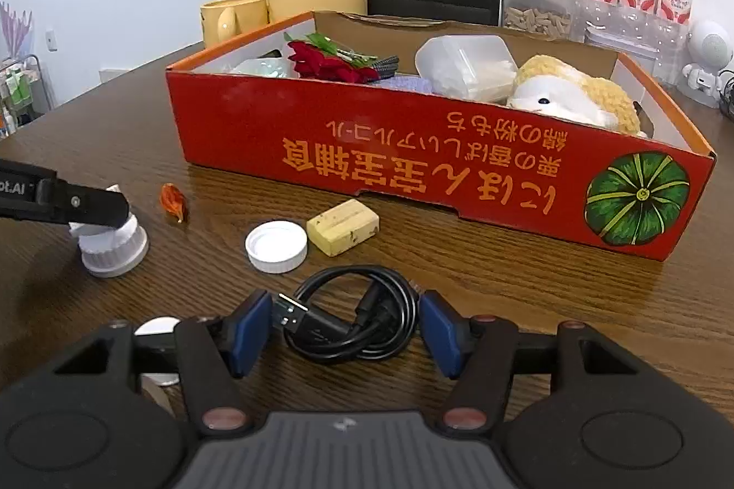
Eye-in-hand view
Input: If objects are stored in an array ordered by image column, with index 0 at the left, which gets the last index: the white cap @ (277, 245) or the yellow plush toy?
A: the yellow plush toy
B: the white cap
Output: A: the yellow plush toy
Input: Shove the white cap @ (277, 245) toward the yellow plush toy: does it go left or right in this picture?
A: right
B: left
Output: A: right
